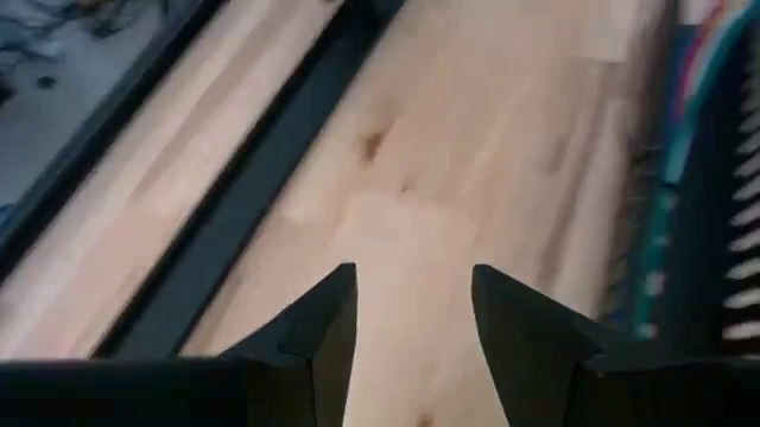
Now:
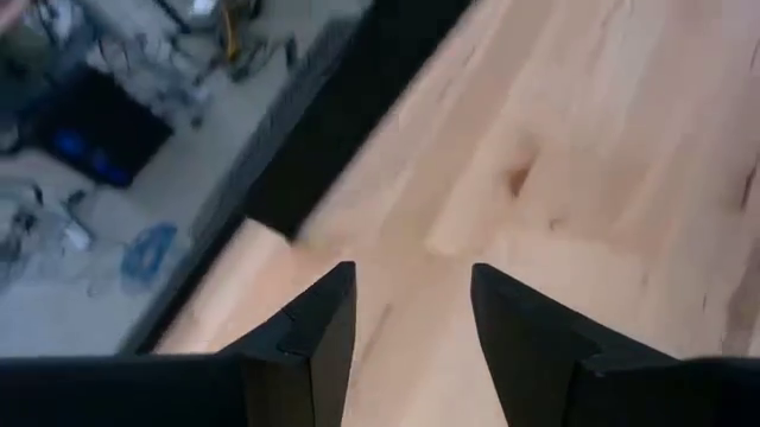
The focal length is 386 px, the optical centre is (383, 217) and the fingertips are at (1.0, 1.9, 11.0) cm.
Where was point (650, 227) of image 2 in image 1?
[485, 190]
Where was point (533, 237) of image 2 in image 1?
[385, 202]
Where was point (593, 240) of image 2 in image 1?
[438, 204]
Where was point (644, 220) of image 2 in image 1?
[481, 184]
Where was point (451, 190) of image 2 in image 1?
[309, 156]
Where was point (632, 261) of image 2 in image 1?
[468, 222]
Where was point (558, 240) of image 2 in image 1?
[408, 205]
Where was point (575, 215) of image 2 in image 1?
[423, 182]
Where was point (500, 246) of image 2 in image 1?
[354, 211]
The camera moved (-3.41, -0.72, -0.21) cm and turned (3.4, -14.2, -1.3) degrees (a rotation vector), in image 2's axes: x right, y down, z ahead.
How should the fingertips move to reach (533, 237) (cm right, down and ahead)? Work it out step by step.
In image 1: (385, 202)
Lens distortion: small
Corrected for the turn = (385, 202) rotated by (-3.4, 14.2, 1.3) degrees = (483, 226)
Parallax in x = 483 − 533 = -50 px
Pixels from centre = 483 − 383 = 100 px
Depth = (focal length × move right − pixels from centre × move ahead) / parallax = (386 × (-3.41) − 100 × (-0.21)) / (-50) = (-1316.26 − (-21)) / (-50) = -1295.26 / (-50) = 25.9 cm
Right of the camera = (x − centre x) × depth / focal length = (533 − 383) × 25.9 / 386 = 10.1 cm
Down from the camera = (y − centre y) × depth / focal length = (237 − 217) × 25.9 / 386 = 1.3 cm
Offset = (right, down, depth) − fingertips = (10.1, 1.3, 25.9) − (1.0, 1.9, 11.0) = (9.1, -0.6, 14.9) cm
If I closed now, would that point be between the fingertips? no
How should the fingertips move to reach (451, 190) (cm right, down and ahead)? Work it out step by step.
In image 1: (309, 156)
Lens distortion: small
Corrected for the turn = (309, 156) rotated by (-3.4, 14.2, 1.3) degrees = (407, 180)
Parallax in x = 407 − 451 = -44 px
Pixels from centre = 407 − 383 = 24 px
Depth = (focal length × move right − pixels from centre × move ahead) / parallax = (386 × (-3.41) − 24 × (-0.21)) / (-44) = (-1316.26 − (-5.04)) / (-44) = -1311.22 / (-44) = 29.8 cm
Right of the camera = (x − centre x) × depth / focal length = (451 − 383) × 29.8 / 386 = 5.2 cm
Down from the camera = (y − centre y) × depth / focal length = (190 − 217) × 29.8 / 386 = -2.1 cm
Offset = (right, down, depth) − fingertips = (5.2, -2.1, 29.8) − (1.0, 1.9, 11.0) = (4.2, -4.0, 18.8) cm
If I closed now, would that point be between the fingertips? no
